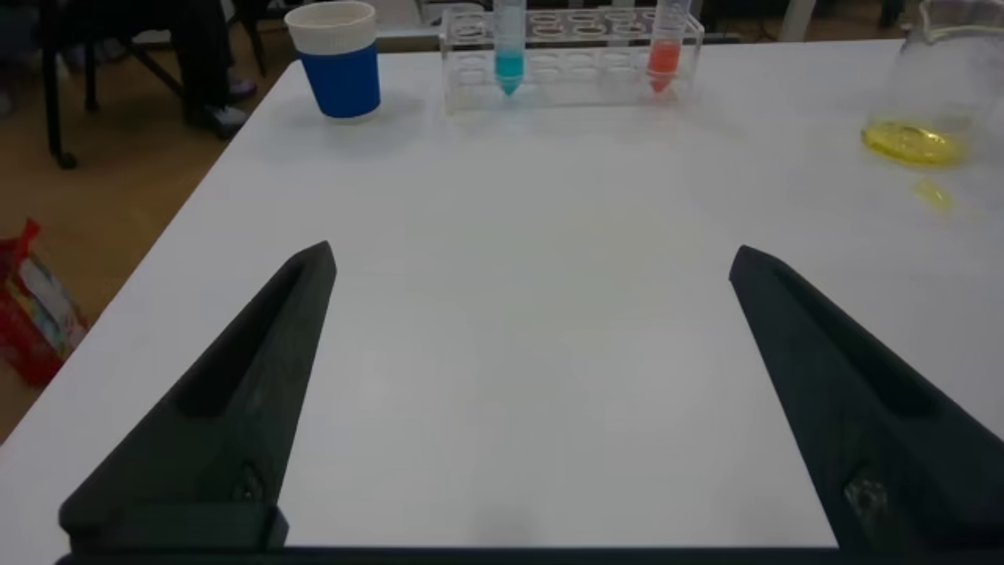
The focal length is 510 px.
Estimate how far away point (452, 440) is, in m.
0.245
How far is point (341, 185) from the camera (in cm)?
40.6
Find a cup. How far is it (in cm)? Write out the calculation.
Position in the image: (347, 76)
Edges: (304, 63), (377, 59)
Apparent size = sqrt((377 - 304)^2 + (63 - 59)^2) = 73 px
Physical size ≈ 6.4 cm
Distance = focal length * physical size / apparent size = 510 * 6.4 / 73 = 44.7 cm
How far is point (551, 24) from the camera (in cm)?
48.9
